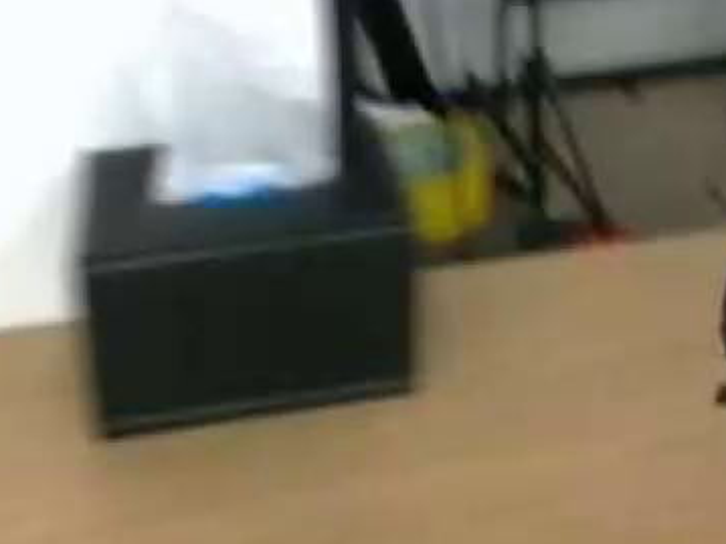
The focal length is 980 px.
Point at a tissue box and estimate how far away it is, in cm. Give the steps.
Location: (271, 302)
Edges: (84, 297), (413, 255)
Size in the image = sqrt((413 - 84)^2 + (297 - 255)^2) = 332 px
Physical size ≈ 19.2 cm
Distance from the camera = focal length * physical size / size in the image = 980 * 19.2 / 332 = 56.7 cm
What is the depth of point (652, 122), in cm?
277.8
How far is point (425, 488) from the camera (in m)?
0.54
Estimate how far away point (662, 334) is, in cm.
63.2
